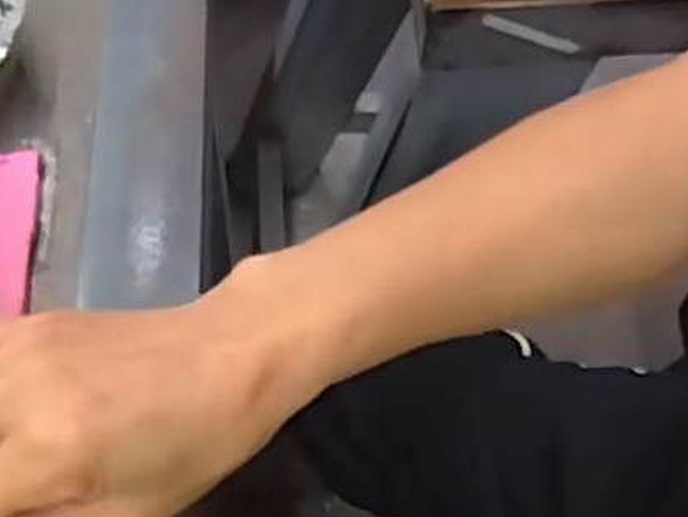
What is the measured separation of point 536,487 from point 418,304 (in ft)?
1.035

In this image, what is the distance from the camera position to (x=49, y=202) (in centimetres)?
41.1

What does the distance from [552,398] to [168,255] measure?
31.2 cm

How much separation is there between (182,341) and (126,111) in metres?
0.169

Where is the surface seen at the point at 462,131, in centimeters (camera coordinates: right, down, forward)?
(7.0, -7.7, 61.8)

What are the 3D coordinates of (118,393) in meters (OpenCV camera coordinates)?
(-0.066, 0.039, 0.277)

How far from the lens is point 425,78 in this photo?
596 millimetres

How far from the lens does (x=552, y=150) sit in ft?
1.138

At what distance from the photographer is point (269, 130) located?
1.140 meters

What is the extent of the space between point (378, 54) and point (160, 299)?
0.722 meters

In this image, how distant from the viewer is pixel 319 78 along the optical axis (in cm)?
108.6

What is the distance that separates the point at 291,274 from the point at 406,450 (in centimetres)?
33.3

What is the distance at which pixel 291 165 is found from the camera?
1.203 metres

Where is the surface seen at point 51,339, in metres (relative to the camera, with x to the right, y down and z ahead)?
(-0.090, 0.025, 0.292)

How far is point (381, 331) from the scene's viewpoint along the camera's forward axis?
0.321 metres

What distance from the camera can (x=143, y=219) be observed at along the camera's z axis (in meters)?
0.404

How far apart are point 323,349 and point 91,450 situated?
0.080 m

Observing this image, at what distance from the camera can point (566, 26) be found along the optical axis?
564 millimetres
